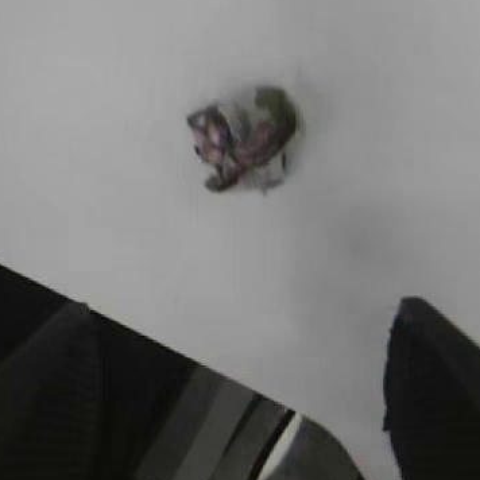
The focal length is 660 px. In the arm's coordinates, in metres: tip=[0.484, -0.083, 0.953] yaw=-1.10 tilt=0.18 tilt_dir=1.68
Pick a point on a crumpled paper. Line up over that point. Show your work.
Crumpled paper: at (244, 140)
Going straight down, the gripper lands at: (293, 108)
Gap right in the image ≈ -0.018 m
Gap up in the image ≈ -0.010 m
Image right, in the arm's axes = (cos(yaw), sin(yaw)) = (cos(-1.10), sin(-1.10)) = (0.454, -0.891)
Image up, in the arm's axes = (-sin(yaw), cos(yaw)) = (0.891, 0.454)
Move = gap right × image right + gap up × image up = -0.018 × (0.454, -0.891) + (-0.010) × (0.891, 0.454) = (-0.017, 0.011) m
Target = tip + move = (0.484, -0.083) + (-0.017, 0.011) = (0.467, -0.072) m
Distance to move = √((-0.017)² + 0.011²) = 0.02025 m
Already lined up (within 0.02 m)? 0.02025 ≥ 0.02, so no
